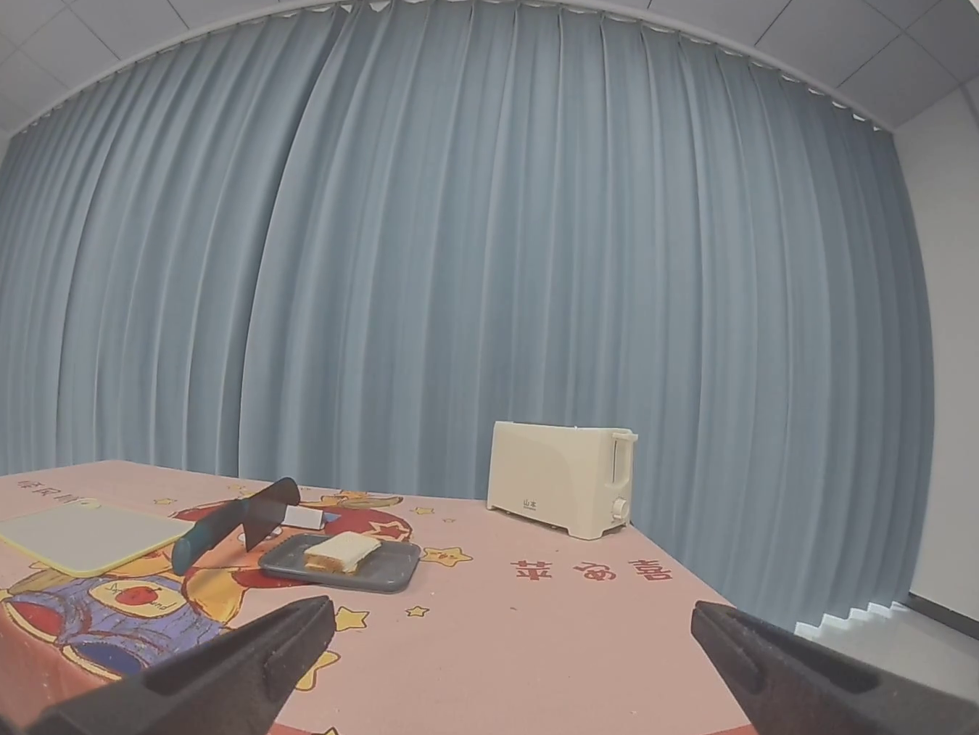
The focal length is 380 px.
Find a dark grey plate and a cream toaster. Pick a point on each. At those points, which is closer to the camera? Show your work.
Dark grey plate: pixel (388, 569), depth ≈ 34.9 cm
Cream toaster: pixel (562, 477), depth ≈ 55.0 cm
Depths: 34.9 < 55.0
Answer: dark grey plate
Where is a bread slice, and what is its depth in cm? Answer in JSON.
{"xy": [339, 554], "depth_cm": 33.9}
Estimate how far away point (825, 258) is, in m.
1.25
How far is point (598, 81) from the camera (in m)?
1.19
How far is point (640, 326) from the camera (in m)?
1.23
